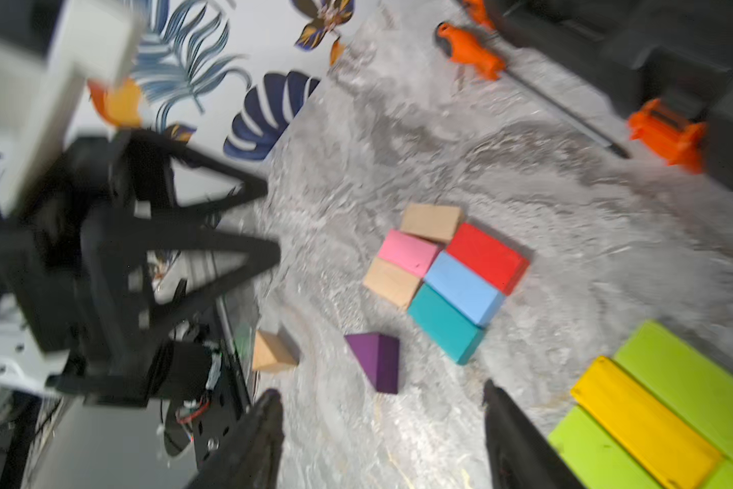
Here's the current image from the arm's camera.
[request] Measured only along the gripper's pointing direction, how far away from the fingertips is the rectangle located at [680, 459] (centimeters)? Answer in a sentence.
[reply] Only counting the approach direction, the rectangle located at [680, 459] is forward of the fingertip plane by 3.6 cm.
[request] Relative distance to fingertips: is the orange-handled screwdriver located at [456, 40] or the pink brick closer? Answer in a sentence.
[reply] Of the pink brick and the orange-handled screwdriver located at [456, 40], the fingertips are closer to the pink brick.
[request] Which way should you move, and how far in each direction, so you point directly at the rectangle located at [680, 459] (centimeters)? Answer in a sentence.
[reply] The end effector points straight at the rectangle located at [680, 459] after shifting 14.1 cm to the right and 8.3 cm down.
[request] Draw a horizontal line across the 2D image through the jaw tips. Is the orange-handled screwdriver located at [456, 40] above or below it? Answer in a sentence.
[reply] In the 2D image, the orange-handled screwdriver located at [456, 40] is above the jaw tips.
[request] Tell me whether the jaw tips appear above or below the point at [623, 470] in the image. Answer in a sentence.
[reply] In the image, the jaw tips are above the point at [623, 470].
